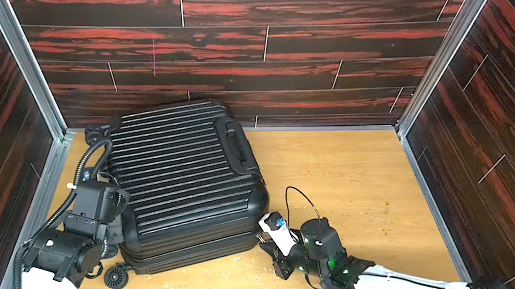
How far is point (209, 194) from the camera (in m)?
0.799
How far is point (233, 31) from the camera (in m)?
0.965
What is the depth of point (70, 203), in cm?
55.6
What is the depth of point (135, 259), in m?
0.823
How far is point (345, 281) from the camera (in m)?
0.638
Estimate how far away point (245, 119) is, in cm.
122.2
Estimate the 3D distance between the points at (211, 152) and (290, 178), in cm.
31.3
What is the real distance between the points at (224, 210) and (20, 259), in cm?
41.1
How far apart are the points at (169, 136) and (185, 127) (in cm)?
5.2
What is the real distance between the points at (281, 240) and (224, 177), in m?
0.193
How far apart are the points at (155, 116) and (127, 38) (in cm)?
23.3
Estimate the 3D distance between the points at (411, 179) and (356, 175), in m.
0.170
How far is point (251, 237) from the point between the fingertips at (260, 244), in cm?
3.4
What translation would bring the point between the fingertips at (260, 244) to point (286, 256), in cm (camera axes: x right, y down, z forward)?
4.4, 0.4, -10.0
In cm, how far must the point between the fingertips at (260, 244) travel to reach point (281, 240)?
11.7
